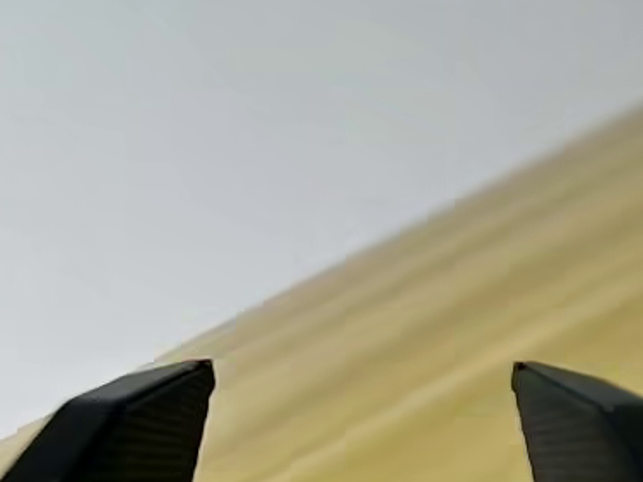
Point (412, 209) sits 62.6 cm from the camera.
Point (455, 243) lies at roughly 54.0 cm from the camera.
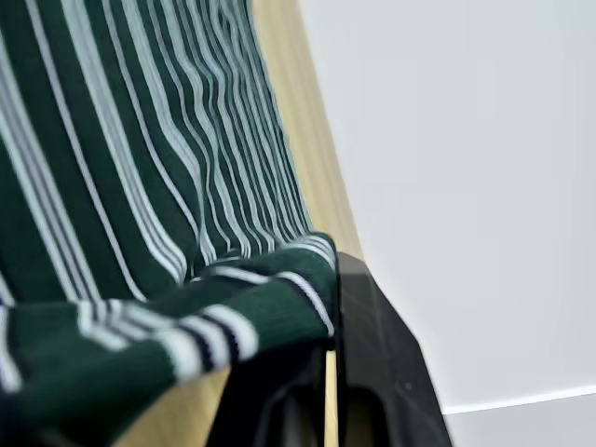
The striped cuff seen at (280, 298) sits 6.7 cm from the camera.
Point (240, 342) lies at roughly 6.1 cm from the camera.
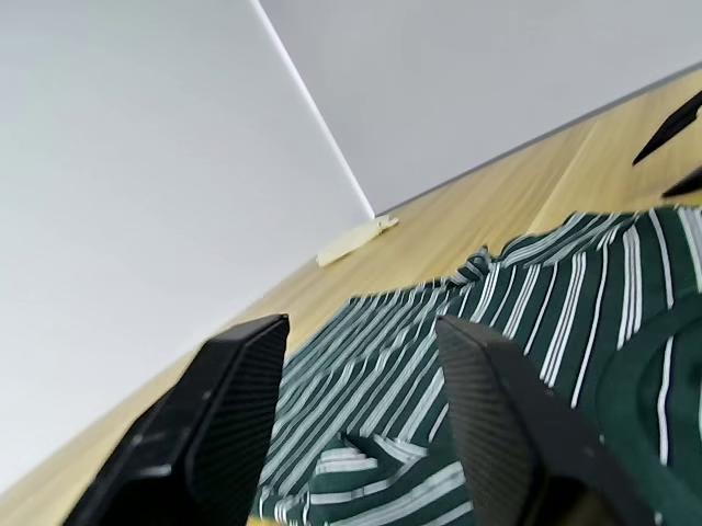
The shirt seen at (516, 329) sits 25.0 cm from the camera.
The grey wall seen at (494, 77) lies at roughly 74.9 cm from the camera.
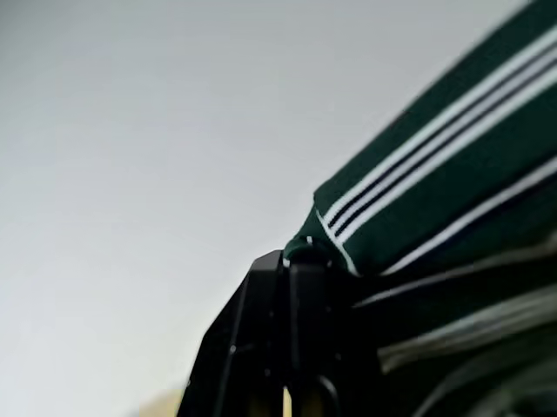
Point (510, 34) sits 9.7 cm from the camera.
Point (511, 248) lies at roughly 8.9 cm from the camera.
